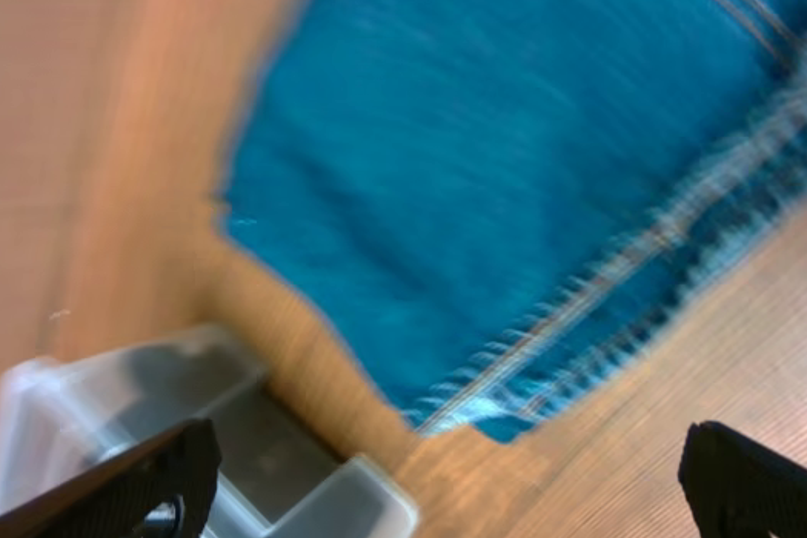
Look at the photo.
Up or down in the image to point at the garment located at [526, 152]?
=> Up.
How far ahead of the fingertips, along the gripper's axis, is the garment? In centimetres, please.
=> About 17.4 cm.
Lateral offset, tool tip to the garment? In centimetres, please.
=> 3.7 cm right.
